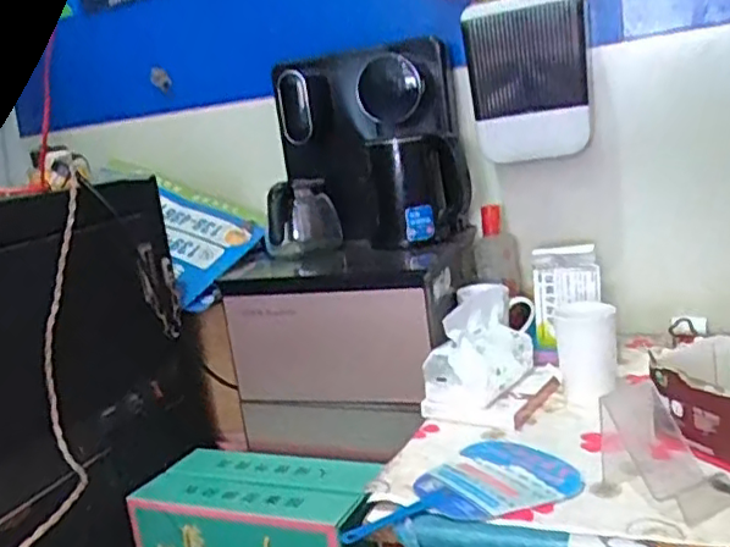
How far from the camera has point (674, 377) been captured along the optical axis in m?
0.76

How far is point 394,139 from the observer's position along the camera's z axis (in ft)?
3.37

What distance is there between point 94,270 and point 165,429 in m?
0.26

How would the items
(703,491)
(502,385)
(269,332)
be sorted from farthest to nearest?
(269,332) → (502,385) → (703,491)

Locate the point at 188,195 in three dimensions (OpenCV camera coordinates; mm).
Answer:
(-328, -144, 1342)

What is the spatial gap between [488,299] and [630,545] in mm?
432

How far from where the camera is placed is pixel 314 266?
1.15m

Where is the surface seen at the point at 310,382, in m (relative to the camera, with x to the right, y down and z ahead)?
(-0.077, 0.155, 1.022)

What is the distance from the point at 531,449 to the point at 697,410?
0.18m

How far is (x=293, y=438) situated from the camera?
107.5 centimetres

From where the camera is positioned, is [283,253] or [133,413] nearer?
[133,413]

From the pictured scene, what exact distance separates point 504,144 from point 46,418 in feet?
2.28

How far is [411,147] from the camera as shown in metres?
1.03

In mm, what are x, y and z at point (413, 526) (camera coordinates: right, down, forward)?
(47, 244, 696)

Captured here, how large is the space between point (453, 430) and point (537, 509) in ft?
0.67

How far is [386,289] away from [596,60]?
18.49 inches

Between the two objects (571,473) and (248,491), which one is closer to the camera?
(571,473)

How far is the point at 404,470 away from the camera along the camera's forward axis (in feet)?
2.59

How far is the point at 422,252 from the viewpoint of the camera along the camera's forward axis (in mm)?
1079

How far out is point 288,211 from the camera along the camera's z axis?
1117 mm

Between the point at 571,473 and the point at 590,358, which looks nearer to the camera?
the point at 571,473

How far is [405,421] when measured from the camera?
987 mm

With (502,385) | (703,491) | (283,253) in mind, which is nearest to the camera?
(703,491)
